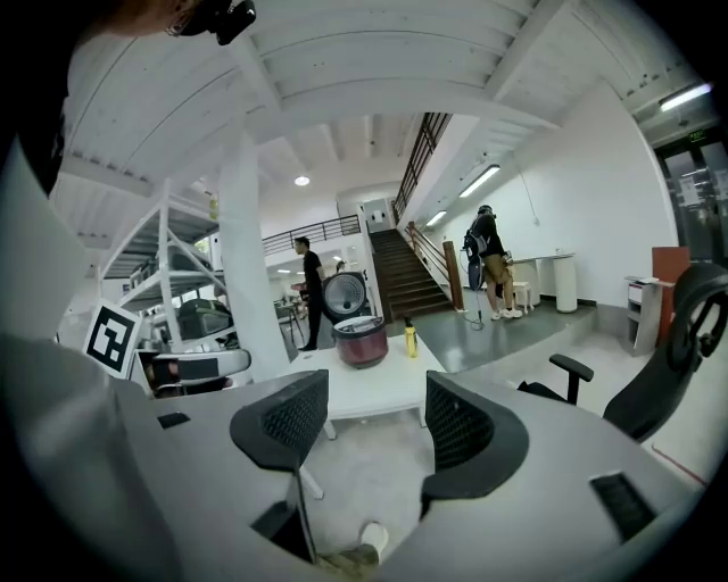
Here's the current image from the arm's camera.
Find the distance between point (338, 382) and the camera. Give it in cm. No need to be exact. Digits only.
68
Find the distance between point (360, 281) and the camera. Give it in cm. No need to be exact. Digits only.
101
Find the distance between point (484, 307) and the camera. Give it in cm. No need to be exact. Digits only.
274
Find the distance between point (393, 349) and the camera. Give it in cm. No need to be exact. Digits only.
91
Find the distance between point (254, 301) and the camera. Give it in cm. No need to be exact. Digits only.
102
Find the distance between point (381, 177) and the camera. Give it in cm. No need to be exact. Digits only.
588
